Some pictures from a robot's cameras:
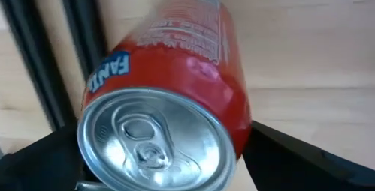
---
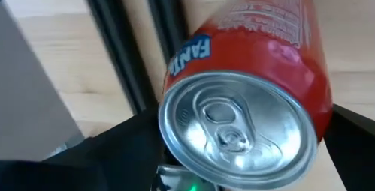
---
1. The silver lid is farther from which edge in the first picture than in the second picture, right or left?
right
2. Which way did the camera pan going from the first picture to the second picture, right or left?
left
